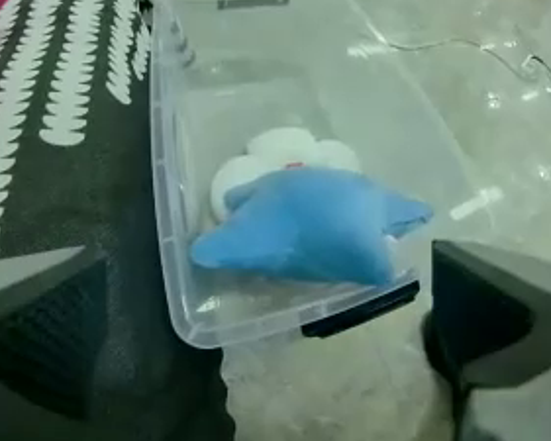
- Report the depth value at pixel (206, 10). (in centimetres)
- Around 53.0 centimetres.
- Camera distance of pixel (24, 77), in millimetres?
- Around 259 millimetres.
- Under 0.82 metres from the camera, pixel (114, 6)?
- Yes.
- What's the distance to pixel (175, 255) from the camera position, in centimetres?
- Around 33.2 centimetres.
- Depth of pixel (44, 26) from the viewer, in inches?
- Around 11.1 inches.
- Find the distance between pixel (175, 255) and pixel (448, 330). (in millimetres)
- Around 283 millimetres.
